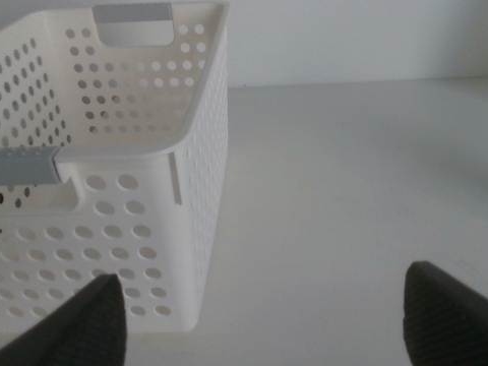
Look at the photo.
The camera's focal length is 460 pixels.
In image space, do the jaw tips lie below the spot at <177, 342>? No.
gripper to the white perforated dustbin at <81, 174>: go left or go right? Pretty sure it's left.
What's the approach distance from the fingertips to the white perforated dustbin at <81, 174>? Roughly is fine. About 0.10 m along the axis.
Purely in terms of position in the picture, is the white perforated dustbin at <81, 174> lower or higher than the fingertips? The white perforated dustbin at <81, 174> is higher in the picture.
